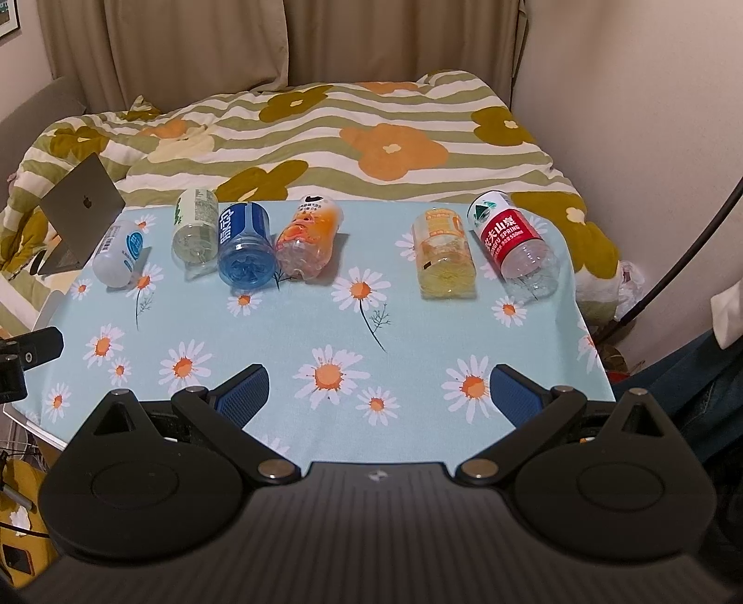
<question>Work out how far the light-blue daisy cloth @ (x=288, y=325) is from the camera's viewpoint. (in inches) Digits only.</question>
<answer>13.6</answer>
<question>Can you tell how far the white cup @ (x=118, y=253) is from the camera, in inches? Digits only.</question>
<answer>13.5</answer>
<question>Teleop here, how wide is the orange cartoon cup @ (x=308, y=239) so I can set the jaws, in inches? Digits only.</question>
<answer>2.2</answer>
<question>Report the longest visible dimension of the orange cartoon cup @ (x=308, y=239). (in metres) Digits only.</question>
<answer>0.097</answer>
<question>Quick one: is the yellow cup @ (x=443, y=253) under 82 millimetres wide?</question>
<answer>Yes.</answer>
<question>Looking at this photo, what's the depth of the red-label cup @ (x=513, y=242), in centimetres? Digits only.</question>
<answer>34.3</answer>
